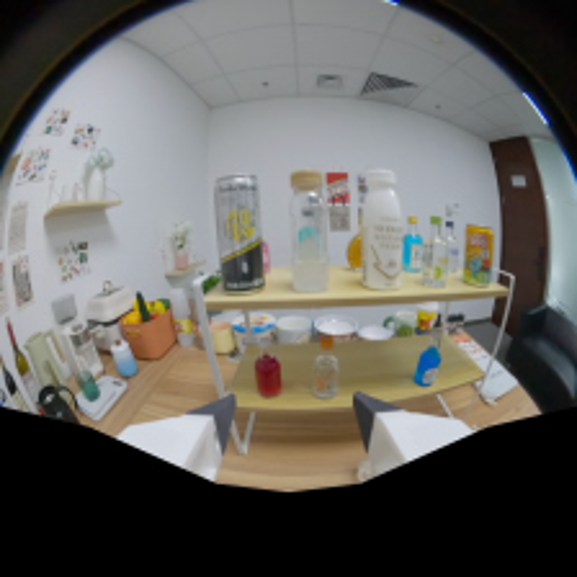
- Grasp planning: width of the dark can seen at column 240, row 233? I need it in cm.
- 5 centimeters
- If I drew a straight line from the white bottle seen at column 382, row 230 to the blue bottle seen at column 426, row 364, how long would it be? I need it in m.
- 0.22 meters
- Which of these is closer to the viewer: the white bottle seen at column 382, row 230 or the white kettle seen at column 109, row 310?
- the white bottle
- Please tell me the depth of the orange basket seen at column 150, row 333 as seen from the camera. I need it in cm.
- 63 centimeters
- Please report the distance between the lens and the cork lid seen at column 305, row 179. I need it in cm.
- 23 centimeters
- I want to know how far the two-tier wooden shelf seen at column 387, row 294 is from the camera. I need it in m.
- 0.25 meters
